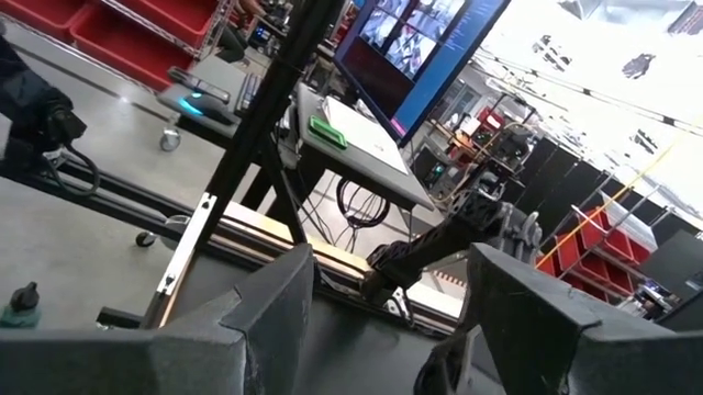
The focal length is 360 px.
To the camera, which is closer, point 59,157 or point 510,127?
point 59,157

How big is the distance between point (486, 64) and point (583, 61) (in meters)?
1.16

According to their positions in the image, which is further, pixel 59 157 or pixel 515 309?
pixel 59 157

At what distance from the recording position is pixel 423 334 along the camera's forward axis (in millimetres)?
761

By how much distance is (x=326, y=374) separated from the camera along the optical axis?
0.53m

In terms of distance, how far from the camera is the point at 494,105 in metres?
4.96

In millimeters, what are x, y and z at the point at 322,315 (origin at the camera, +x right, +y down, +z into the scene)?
(-60, 205, 625)

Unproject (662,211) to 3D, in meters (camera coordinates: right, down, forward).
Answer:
(3.132, 0.120, 3.590)

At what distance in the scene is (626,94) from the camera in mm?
3963

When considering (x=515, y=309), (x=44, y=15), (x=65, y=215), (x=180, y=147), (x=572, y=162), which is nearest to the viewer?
(x=515, y=309)

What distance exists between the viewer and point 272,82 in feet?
1.55

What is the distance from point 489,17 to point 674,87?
417.3 centimetres

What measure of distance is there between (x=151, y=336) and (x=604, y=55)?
522.2 centimetres

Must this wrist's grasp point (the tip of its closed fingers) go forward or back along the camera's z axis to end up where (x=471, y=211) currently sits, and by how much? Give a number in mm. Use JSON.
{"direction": "forward", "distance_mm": 312}

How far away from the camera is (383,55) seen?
1113 millimetres

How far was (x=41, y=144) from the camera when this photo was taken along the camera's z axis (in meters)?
0.47

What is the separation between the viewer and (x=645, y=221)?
3.69 metres

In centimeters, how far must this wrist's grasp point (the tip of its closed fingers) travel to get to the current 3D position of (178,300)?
47.3

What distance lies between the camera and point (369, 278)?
2.338 ft

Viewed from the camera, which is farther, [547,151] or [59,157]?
[547,151]

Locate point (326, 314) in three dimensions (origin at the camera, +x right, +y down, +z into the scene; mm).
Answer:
(-53, 206, 635)

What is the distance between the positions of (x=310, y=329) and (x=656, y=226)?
438.2cm

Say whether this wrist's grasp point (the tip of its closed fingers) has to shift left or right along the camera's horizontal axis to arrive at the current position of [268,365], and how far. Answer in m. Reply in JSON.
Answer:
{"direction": "left", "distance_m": 0.028}

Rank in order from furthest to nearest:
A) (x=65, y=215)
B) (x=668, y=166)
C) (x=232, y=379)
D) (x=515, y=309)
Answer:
(x=668, y=166)
(x=65, y=215)
(x=515, y=309)
(x=232, y=379)

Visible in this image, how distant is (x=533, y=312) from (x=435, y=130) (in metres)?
5.34

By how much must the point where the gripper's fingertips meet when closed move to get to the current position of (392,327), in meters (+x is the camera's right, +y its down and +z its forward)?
(0.062, 0.240, 0.605)

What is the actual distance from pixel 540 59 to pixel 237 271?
5059 mm
